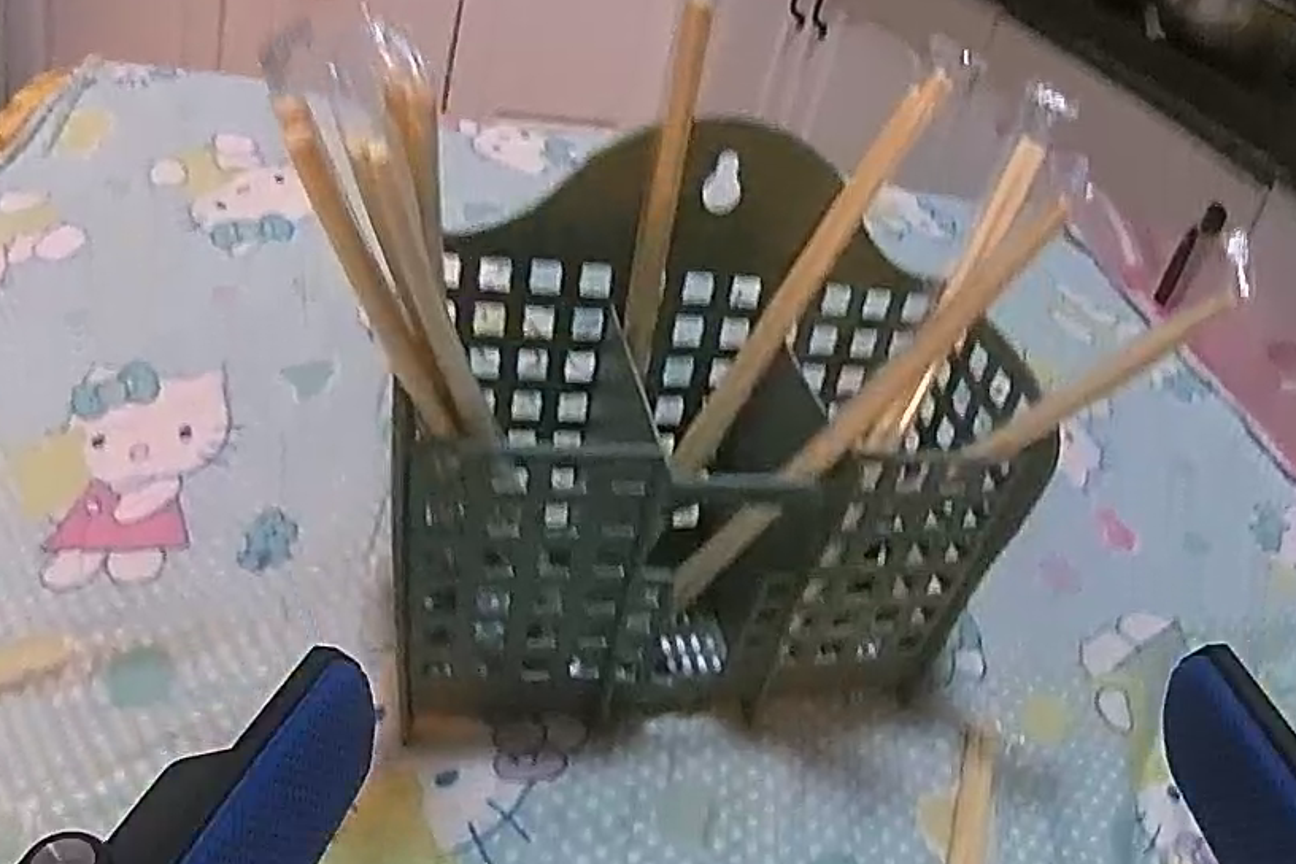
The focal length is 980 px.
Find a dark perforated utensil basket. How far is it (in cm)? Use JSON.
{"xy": [539, 547], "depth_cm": 23.1}
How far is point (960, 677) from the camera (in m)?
0.329
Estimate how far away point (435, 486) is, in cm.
20.9
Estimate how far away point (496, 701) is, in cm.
26.3
